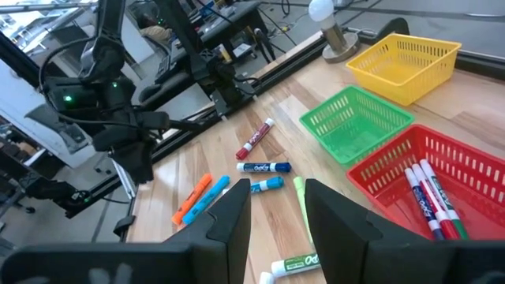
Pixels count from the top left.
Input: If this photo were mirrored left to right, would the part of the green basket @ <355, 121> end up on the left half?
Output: yes
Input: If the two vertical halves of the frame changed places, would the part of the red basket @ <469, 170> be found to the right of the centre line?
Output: no
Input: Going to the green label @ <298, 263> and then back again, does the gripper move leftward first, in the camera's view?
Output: no
